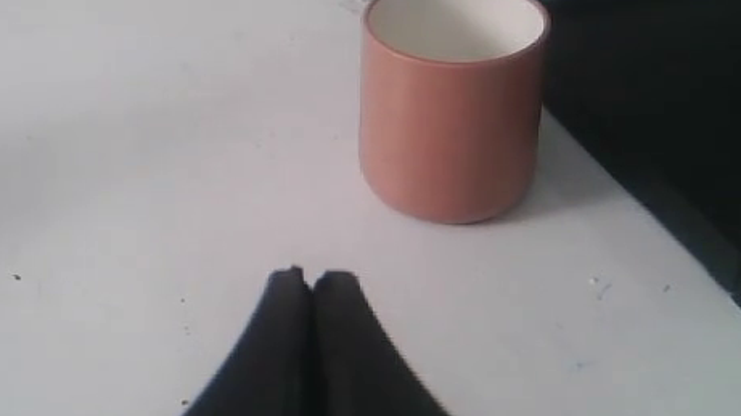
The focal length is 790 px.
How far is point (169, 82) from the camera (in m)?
0.485
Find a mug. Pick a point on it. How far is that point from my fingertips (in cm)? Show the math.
Where the fingertips would meet: pixel (312, 328), depth ≈ 12.0 cm
Mug: pixel (444, 167), depth ≈ 34.5 cm
Ahead = object depth - fingertip depth = 34.5 - 12.0 = 22.5 cm
Right of the fingertips ≈ 6.1 cm
Down from the fingertips ≈ -1.0 cm
Total distance = √(ahead² + right² + down²) = √(22.5² + 6.1² + (-1.0)²) = 23.3 cm
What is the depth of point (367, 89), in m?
0.352
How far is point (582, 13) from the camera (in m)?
0.504
